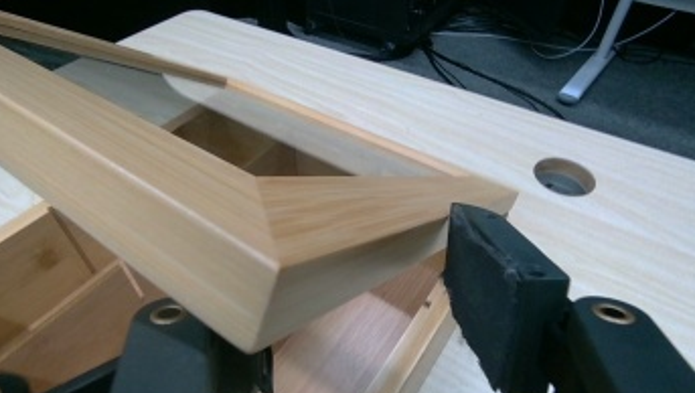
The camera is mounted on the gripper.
Operator: If I'm looking through this camera, how far away is the lid at (150, 199)?
[1] 0.066 m
[2] 0.045 m
[3] 0.097 m
Robot: [1] 0.066 m
Operator: need distance the lid at (150, 199) to the spot at (552, 337)
[1] 0.066 m
[2] 0.104 m
Robot: [1] 0.066 m
Operator: Which object lies further away from the lens, the spot at (552, 337) or the spot at (619, 11)?
[1] the spot at (619, 11)
[2] the spot at (552, 337)
Robot: [1] the spot at (619, 11)
Operator: Identify whichever of the spot at (171, 357) and the spot at (311, 3) lies farther from the camera.
[1] the spot at (311, 3)
[2] the spot at (171, 357)
Robot: [1] the spot at (311, 3)
Operator: Work out how far the spot at (608, 211) is from the camera's viewpoint.
[1] 0.758 m
[2] 0.359 m
Robot: [2] 0.359 m
Operator: Find the depth of the spot at (582, 94).
[1] 3.300 m
[2] 1.605 m
Robot: [2] 1.605 m
Operator: Compute the depth of the spot at (683, 104) in camera coordinates.
[1] 0.819 m
[2] 0.416 m
[3] 1.614 m
[4] 3.180 m
Robot: [3] 1.614 m
